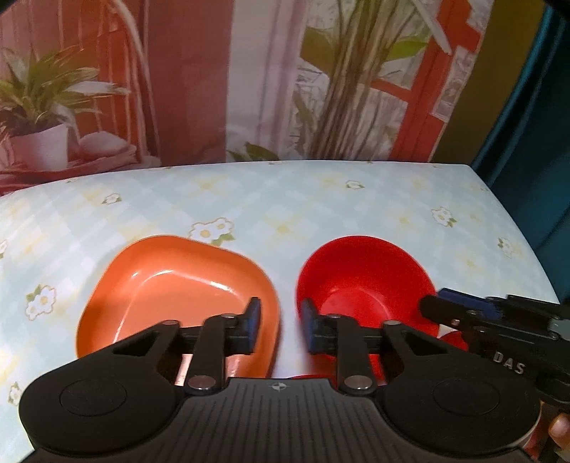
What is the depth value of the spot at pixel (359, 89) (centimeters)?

~34.7 cm

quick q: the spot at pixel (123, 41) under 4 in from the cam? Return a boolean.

false

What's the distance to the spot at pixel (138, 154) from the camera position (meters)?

~0.381 m

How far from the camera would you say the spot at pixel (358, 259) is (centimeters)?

~22.7 cm

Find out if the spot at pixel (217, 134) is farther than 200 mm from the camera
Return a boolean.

true

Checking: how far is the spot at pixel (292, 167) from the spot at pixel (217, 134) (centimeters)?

~13.5 cm

